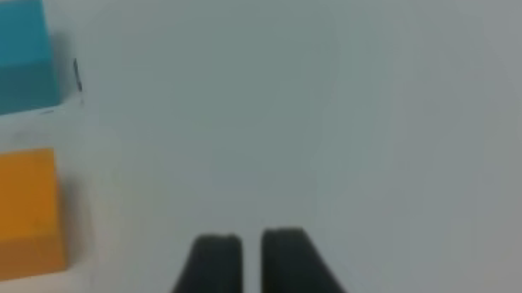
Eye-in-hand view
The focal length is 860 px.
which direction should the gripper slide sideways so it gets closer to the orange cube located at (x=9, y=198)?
left
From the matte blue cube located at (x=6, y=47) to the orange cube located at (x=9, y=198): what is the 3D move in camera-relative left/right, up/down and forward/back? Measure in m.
0.012 m right, 0.063 m down, 0.046 m back
